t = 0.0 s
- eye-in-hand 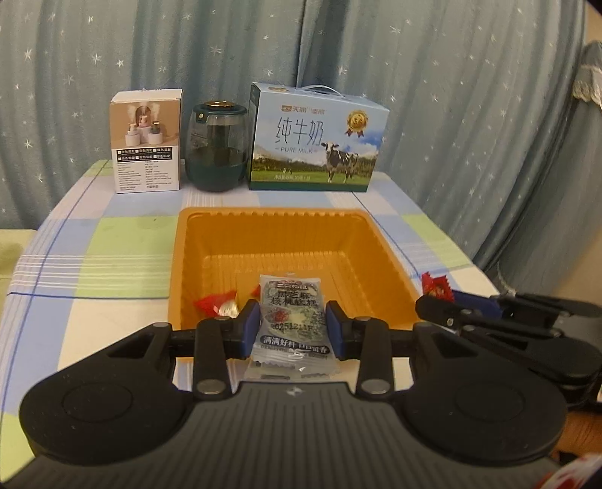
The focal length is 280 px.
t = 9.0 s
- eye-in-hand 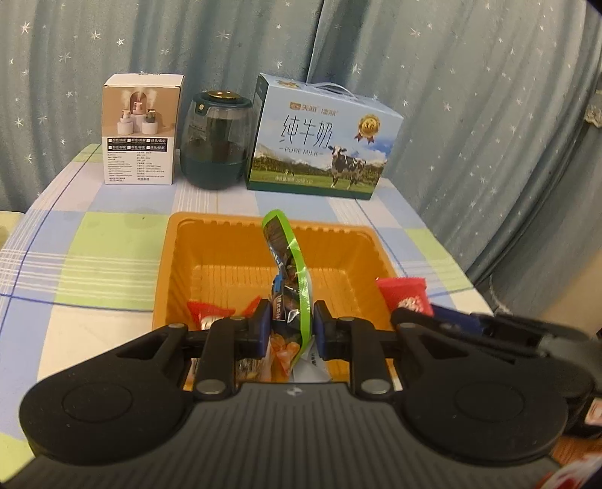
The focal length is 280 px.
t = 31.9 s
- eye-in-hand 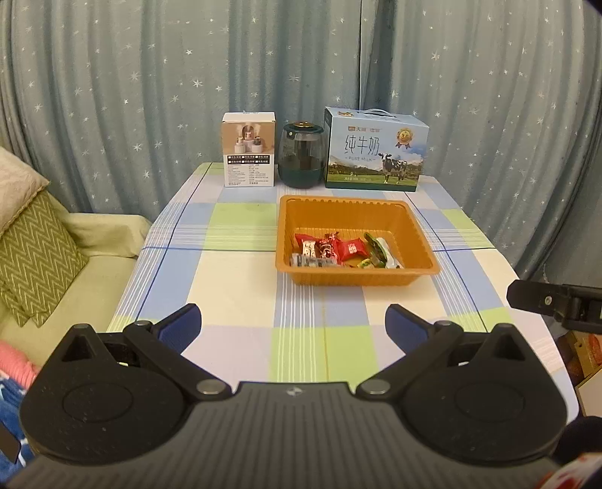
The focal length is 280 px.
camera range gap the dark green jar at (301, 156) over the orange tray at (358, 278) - 10 inches.
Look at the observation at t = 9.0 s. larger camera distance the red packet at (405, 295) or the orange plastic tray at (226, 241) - The orange plastic tray.
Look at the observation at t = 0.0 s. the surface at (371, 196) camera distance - 25 inches.
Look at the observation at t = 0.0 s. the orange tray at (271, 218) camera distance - 15 inches.
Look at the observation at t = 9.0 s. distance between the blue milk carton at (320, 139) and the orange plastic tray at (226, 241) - 11 inches.
